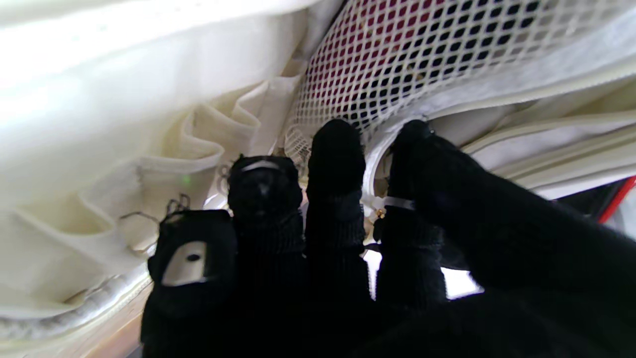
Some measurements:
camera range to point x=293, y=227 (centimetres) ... 8.5
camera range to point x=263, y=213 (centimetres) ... 7.9
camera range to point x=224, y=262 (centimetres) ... 6.8
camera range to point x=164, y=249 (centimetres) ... 6.8
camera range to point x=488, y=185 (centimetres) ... 6.6
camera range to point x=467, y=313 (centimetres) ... 4.7
